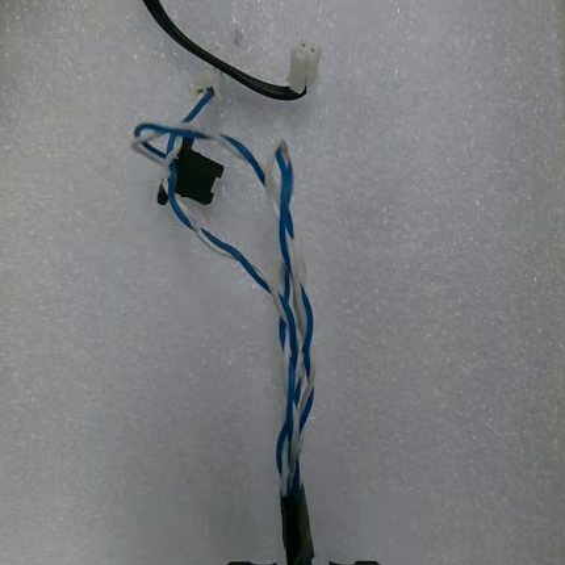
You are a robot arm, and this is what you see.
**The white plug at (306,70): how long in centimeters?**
1 cm.

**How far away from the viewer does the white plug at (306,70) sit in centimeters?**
11 cm.

